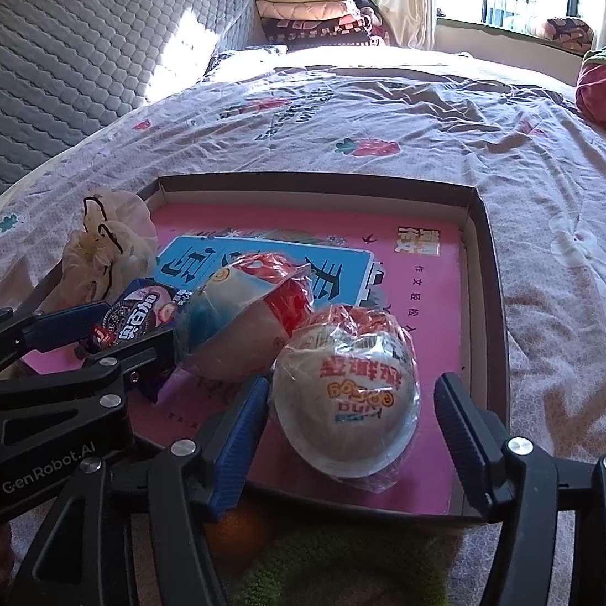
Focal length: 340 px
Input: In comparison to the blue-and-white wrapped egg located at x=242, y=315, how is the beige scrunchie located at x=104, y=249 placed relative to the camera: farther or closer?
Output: farther
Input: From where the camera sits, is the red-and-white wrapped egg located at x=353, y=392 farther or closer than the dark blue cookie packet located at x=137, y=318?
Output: closer
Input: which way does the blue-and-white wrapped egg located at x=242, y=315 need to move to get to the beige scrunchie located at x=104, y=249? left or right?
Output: left
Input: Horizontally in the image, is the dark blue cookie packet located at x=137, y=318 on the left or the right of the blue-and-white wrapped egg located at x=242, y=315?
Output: left
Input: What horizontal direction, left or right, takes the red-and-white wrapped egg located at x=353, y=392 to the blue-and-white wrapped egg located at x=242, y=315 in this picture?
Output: left
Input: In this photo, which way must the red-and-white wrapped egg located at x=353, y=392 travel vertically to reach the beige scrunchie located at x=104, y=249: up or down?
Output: up
